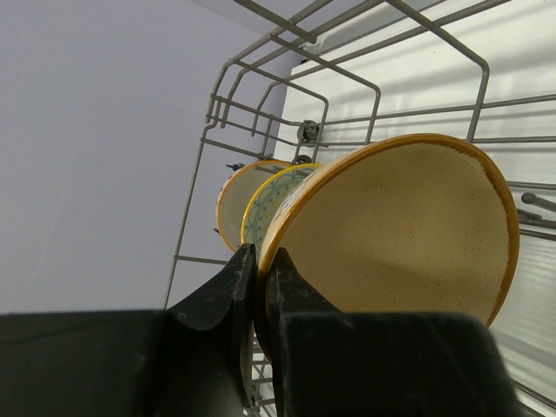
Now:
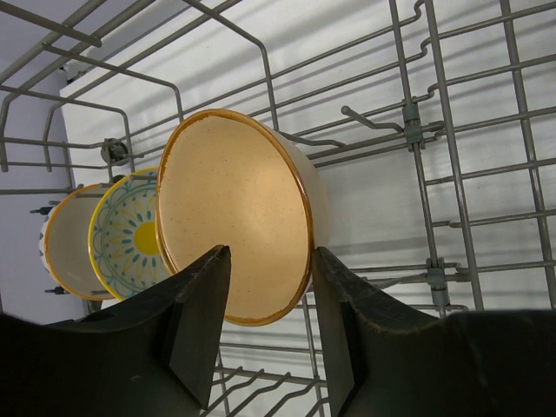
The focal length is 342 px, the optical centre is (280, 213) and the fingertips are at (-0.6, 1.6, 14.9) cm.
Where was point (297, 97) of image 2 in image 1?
[508, 138]
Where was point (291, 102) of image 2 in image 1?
[497, 141]
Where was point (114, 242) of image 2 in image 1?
[267, 218]
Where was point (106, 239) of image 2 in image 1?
[261, 213]
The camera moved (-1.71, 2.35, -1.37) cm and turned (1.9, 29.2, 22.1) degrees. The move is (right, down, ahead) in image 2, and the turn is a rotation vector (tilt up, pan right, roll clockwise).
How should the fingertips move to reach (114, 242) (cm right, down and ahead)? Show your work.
Match in image 1: (267, 218)
Lens distortion: small
Without the rotation = (267, 218) rotated by (-1.9, -29.2, -22.1) degrees = (83, 274)
Disparity in y = 274 - 242 = 32 px
Pixels from centre = 274 - 213 = 61 px
Depth = (focal length * move down - pixels from centre * move ahead) / disparity = (342 * 2.35 - 61 * (-1.37)) / 32 = (803.7 - (-83.57)) / 32 = 887.27 / 32 = 27.7 cm
Right of the camera = (x - centre x) * depth / focal length = (114 - 280) * 27.7 / 342 = -13.4 cm
Down from the camera = (y - centre y) * depth / focal length = (242 - 213) * 27.7 / 342 = 2.3 cm
From the fingertips = (right, down, depth) - fingertips = (-13.4, 2.3, 27.7) - (-0.6, 1.6, 14.9) = (-12.8, 0.7, 12.8) cm
Would closing now pinch that exact spot? no
